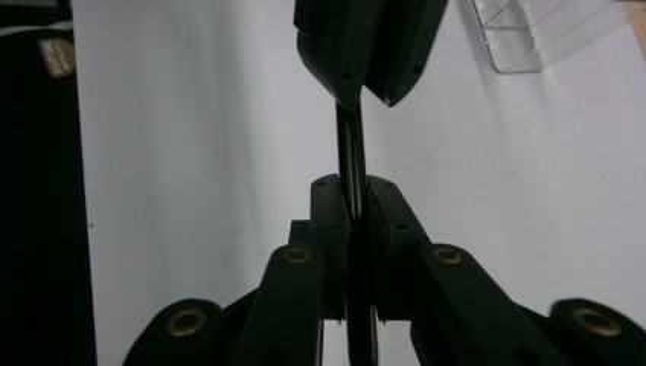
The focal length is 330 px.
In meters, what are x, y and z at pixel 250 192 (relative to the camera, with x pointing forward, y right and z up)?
(0.193, -0.042, -0.006)

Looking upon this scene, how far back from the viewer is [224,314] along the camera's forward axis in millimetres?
58

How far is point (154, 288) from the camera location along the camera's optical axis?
0.167 meters

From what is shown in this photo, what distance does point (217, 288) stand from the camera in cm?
17.6

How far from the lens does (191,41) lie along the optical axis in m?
0.201

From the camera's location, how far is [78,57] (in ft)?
0.590

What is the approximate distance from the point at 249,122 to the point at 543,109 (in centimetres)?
24.9

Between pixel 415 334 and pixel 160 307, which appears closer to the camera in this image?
pixel 415 334

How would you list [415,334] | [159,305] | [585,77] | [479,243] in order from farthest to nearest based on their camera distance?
[585,77] > [479,243] > [159,305] > [415,334]

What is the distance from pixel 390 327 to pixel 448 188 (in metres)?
0.103

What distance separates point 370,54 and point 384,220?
0.162 feet

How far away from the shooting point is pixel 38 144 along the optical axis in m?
0.186

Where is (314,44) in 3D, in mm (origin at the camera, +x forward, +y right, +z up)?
(85, -2, 35)

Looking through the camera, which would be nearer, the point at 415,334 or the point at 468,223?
the point at 415,334

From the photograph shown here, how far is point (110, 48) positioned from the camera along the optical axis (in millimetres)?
186

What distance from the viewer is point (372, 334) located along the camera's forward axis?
83 millimetres

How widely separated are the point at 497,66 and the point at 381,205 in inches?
9.84
